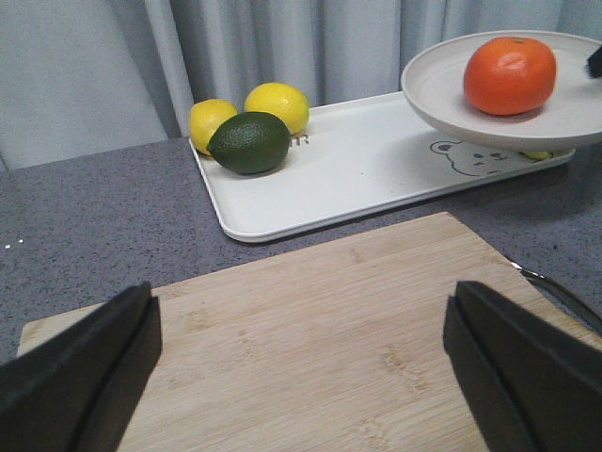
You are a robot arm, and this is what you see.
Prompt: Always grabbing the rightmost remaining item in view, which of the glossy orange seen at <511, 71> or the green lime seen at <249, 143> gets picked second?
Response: the green lime

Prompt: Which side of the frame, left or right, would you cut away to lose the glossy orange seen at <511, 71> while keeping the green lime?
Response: right

